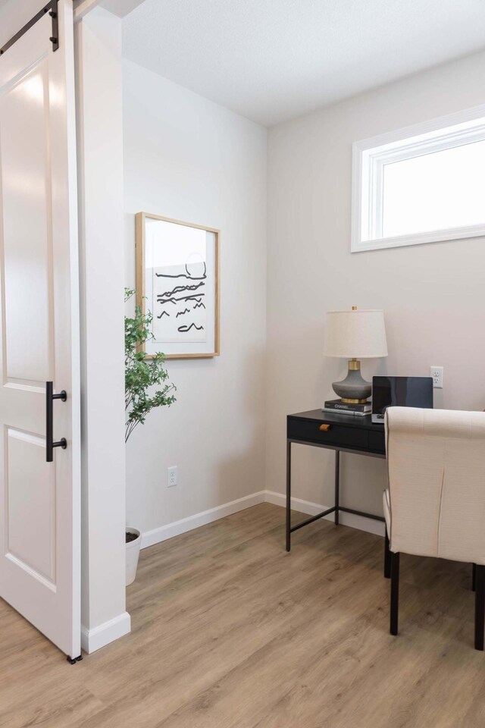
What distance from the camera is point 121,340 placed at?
1948 mm

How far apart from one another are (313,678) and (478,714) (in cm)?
52

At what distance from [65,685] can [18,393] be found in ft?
3.56

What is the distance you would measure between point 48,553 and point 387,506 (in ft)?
4.59

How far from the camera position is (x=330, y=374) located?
10.5 ft

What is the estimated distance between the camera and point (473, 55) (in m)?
2.54

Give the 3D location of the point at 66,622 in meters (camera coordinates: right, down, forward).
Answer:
(-0.64, 0.94, 1.83)

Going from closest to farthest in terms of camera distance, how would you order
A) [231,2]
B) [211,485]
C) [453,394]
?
[231,2] → [453,394] → [211,485]

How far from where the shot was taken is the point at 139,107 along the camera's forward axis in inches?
108

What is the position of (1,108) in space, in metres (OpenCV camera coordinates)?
(-1.02, -1.08, 2.13)

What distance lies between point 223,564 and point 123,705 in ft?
3.42

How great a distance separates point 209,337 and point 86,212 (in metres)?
1.43

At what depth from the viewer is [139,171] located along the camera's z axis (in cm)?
275

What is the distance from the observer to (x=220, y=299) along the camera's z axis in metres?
3.23

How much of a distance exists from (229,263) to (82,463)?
1.84 metres

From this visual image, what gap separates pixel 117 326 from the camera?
6.32ft

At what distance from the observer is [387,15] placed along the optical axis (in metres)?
2.24

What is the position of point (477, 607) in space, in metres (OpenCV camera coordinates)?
(0.89, 0.92, 1.89)

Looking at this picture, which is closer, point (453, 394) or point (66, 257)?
point (66, 257)

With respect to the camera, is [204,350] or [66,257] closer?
[66,257]

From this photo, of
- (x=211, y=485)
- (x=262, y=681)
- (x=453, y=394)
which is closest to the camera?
(x=262, y=681)

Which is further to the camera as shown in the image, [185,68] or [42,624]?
[185,68]

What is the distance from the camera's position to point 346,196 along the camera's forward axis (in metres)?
3.09
